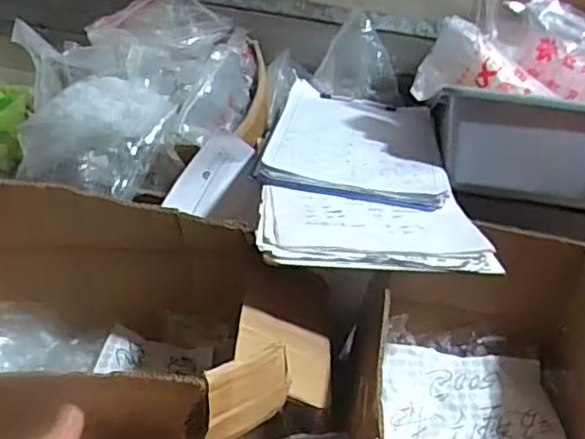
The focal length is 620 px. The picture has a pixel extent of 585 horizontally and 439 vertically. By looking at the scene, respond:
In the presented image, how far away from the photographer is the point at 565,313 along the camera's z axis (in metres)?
0.71

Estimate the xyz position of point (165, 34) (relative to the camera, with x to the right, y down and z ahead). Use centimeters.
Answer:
(-17.9, -26.1, 88.4)

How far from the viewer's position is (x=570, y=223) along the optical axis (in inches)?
29.11

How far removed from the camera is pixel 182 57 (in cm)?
89.4

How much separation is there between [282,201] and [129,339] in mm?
243

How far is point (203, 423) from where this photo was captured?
412 millimetres

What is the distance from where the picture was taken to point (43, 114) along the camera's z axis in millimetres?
805

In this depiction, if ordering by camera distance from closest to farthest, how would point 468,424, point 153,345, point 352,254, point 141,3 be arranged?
point 352,254
point 468,424
point 153,345
point 141,3

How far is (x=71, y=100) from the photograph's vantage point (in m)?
0.82

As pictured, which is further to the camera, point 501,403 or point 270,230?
point 501,403

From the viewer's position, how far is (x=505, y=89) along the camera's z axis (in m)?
0.72

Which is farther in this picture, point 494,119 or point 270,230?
point 494,119

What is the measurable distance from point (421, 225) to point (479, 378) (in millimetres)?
201

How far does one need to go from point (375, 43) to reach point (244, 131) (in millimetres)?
255

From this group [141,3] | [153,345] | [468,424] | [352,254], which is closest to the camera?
[352,254]

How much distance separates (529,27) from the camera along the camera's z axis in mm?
763

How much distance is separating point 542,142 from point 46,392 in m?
0.60

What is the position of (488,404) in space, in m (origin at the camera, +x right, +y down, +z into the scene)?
(0.214, 0.202, 0.671)

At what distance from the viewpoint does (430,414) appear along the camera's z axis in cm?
66.3

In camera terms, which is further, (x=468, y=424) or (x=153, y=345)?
(x=153, y=345)

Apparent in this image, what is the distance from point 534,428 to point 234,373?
385 mm

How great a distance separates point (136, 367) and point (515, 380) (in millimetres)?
422

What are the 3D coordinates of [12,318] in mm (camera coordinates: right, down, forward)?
(-317, 112, 717)
